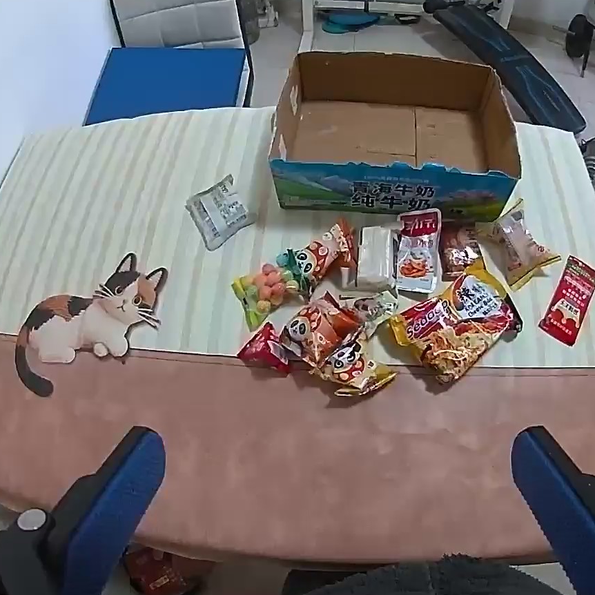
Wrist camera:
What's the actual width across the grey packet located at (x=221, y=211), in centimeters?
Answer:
It's about 7.6 centimeters across.
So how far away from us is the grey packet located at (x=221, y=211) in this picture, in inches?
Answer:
23.4 inches from the camera.
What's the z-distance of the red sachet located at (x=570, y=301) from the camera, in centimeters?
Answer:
Somewhere near 54.8 centimeters.
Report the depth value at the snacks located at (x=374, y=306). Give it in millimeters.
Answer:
I'd say 521 millimeters.
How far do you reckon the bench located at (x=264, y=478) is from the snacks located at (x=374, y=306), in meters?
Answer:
approx 0.249 meters
